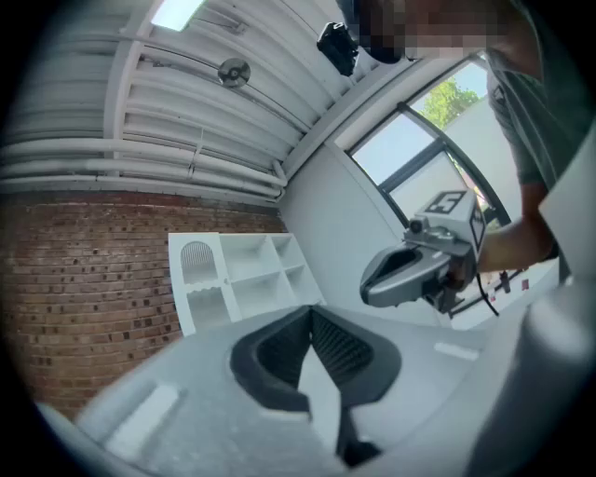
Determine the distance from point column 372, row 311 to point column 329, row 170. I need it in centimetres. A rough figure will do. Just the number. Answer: 148
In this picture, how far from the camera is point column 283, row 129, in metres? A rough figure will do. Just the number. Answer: 1.36
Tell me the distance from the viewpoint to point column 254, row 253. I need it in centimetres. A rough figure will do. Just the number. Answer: 124
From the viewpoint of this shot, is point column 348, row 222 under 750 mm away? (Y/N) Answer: N
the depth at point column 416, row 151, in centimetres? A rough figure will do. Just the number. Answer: 108
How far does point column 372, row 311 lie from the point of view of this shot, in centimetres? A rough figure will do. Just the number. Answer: 109
